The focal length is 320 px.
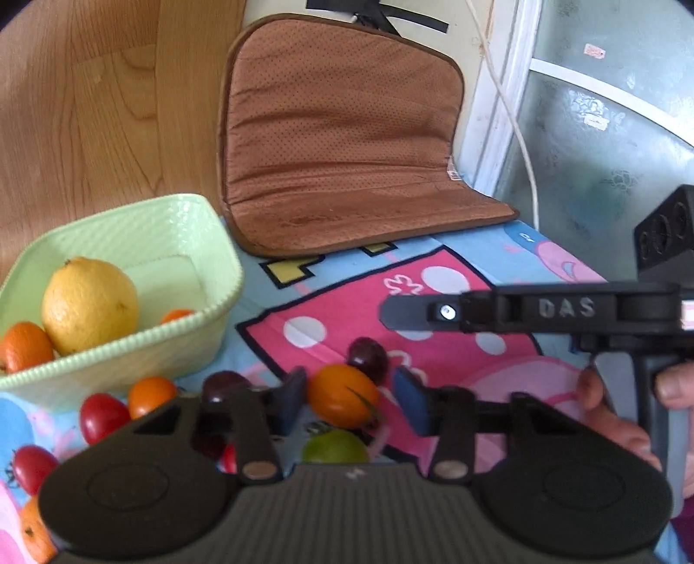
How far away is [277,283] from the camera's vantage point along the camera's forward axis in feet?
0.764

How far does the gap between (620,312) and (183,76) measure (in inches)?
14.89

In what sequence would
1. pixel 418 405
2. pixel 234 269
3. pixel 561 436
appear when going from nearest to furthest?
1. pixel 561 436
2. pixel 418 405
3. pixel 234 269

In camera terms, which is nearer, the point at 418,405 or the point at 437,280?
the point at 418,405

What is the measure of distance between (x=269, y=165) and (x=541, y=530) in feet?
1.227

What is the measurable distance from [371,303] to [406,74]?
331 millimetres

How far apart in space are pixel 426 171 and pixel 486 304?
15.23 inches

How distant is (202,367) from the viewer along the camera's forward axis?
0.162 metres

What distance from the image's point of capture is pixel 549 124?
39.3 centimetres

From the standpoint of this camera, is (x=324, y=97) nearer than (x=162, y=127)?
No

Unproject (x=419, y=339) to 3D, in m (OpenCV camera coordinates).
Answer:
(0.041, 0.026, 0.204)

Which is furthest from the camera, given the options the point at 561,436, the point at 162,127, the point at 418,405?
the point at 162,127

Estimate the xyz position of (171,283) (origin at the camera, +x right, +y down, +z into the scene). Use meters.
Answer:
(-0.139, -0.012, 0.218)

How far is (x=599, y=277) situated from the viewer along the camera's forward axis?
0.317m

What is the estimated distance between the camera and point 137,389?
122mm

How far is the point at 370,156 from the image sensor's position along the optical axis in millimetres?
403

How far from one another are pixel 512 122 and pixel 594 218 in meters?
0.226

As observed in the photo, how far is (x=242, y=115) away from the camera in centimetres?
28.6

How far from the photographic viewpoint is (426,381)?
0.177 meters

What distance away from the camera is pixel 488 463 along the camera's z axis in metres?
0.139

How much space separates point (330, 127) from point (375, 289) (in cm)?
23.4

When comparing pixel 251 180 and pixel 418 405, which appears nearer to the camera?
pixel 418 405

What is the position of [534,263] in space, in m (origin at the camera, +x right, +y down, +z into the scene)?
(0.193, -0.039, 0.309)
